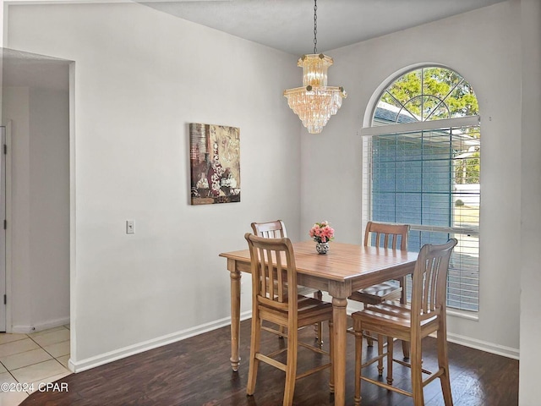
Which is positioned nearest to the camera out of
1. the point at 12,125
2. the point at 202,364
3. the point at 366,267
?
the point at 366,267

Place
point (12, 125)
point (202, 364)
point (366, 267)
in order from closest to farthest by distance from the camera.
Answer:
1. point (366, 267)
2. point (202, 364)
3. point (12, 125)

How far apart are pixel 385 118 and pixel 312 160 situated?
950mm

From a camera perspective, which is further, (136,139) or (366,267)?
(136,139)

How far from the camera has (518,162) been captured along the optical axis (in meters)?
3.27

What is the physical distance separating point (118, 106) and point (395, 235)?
8.04 feet

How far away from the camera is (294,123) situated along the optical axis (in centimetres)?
479

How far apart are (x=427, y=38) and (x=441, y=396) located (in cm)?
297

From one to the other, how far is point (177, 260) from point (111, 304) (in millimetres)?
662

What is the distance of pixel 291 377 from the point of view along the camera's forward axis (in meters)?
2.48

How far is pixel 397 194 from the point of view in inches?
163

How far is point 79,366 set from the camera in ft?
10.1

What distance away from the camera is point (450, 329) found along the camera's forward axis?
3.70 meters

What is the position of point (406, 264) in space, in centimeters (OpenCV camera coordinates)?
(90, 41, 277)

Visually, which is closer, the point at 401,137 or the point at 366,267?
the point at 366,267

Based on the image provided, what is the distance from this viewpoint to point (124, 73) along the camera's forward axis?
3.30 m

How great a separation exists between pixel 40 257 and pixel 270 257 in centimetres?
265

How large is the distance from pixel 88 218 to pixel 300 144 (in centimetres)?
258

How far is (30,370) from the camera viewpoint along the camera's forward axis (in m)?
3.08

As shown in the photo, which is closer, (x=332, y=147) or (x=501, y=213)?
(x=501, y=213)

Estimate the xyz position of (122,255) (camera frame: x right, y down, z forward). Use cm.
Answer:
(-118, 41, 333)

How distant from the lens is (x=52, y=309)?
409 cm

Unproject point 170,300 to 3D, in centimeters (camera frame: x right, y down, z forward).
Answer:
(-88, 85, 365)
